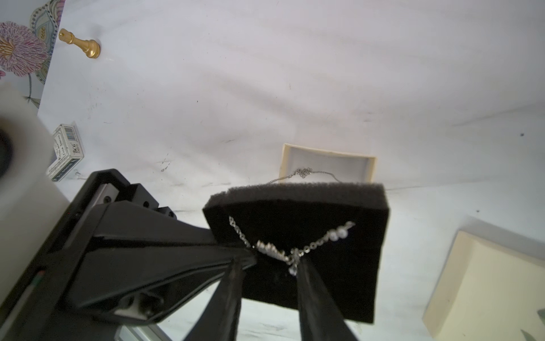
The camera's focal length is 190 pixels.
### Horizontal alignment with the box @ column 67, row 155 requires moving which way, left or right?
Left

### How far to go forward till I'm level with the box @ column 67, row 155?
23.9 centimeters

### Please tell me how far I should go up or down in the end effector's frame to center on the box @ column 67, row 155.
4.9 centimeters down

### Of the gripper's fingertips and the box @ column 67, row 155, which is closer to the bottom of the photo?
The gripper's fingertips

